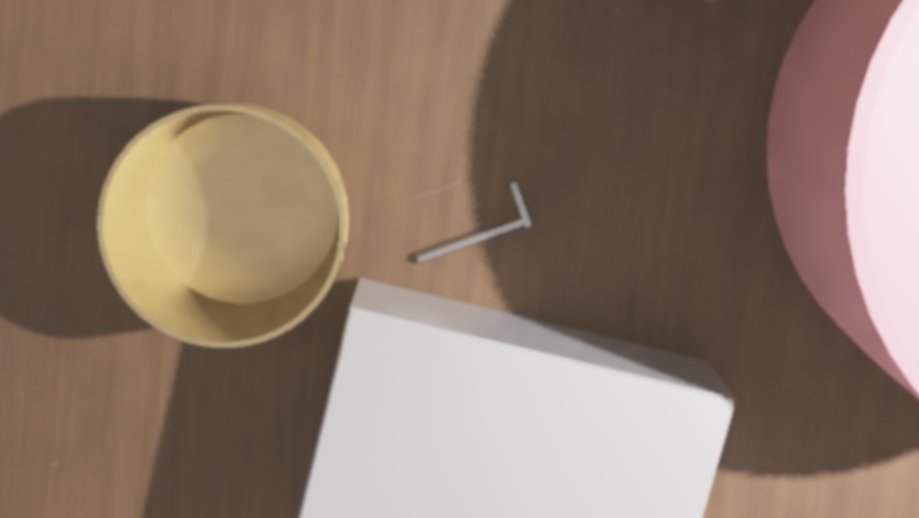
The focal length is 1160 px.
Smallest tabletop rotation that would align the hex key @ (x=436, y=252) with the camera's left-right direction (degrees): 20
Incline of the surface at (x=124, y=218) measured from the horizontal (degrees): 84
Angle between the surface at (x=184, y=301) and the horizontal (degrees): 80
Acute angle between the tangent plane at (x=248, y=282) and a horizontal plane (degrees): 0
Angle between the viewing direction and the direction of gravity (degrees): 12
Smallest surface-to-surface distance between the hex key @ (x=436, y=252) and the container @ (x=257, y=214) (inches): 1
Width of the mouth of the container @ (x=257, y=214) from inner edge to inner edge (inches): 3
